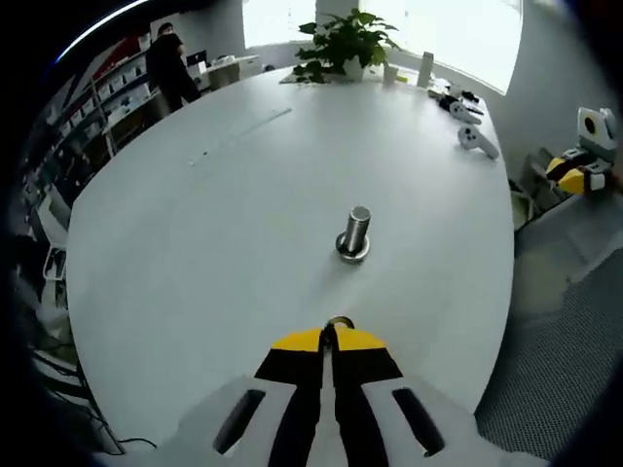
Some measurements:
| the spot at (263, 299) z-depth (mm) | 201 |
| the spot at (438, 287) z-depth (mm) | 207 |
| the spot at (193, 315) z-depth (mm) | 184 |
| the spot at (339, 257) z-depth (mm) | 229 |
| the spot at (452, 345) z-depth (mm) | 167 |
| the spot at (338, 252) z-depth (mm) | 232 |
